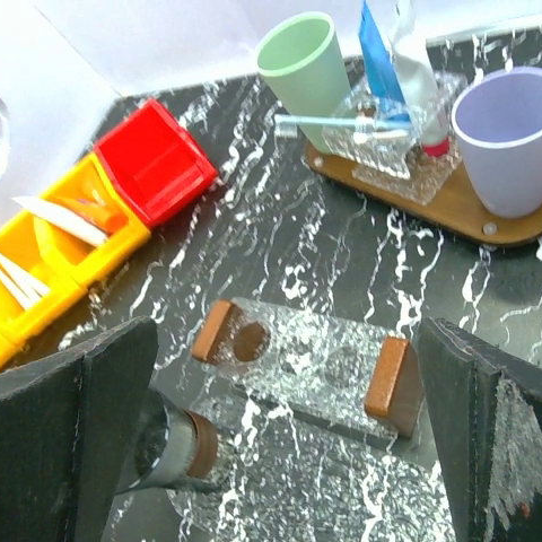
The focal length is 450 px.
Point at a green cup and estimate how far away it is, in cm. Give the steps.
Pixel: (315, 70)
Edge pixels: (264, 78), (341, 57)
Apparent span = sqrt((341 - 264)^2 + (78 - 57)^2) = 80 px
Physical span: about 7.9 cm
Depth = focal length * physical span / apparent span = 450 * 7.9 / 80 = 44.4 cm
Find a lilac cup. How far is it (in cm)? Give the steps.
Pixel: (508, 117)
Edge pixels: (498, 72), (540, 205)
Apparent span = sqrt((540 - 498)^2 + (205 - 72)^2) = 139 px
Physical span: about 11.4 cm
Depth = focal length * physical span / apparent span = 450 * 11.4 / 139 = 36.9 cm
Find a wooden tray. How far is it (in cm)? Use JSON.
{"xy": [456, 209], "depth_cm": 41.9}
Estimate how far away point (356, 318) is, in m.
0.436
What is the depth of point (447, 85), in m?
0.385
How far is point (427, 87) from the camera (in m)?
0.379
